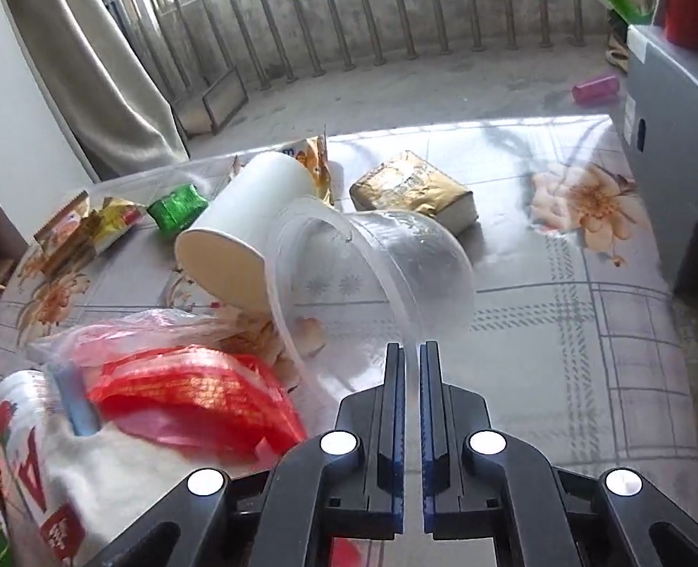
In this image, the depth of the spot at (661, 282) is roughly 7.7 inches.
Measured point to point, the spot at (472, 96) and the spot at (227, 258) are 53.8 inches apart.
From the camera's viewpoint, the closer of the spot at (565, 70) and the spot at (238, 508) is the spot at (238, 508).
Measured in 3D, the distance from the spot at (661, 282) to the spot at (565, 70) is 59.3 inches.
